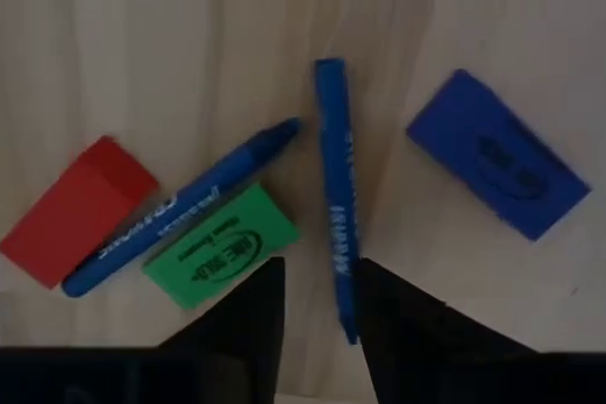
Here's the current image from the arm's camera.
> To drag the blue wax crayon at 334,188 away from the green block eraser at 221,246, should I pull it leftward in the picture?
no
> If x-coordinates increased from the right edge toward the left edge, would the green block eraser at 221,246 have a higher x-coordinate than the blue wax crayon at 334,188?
yes
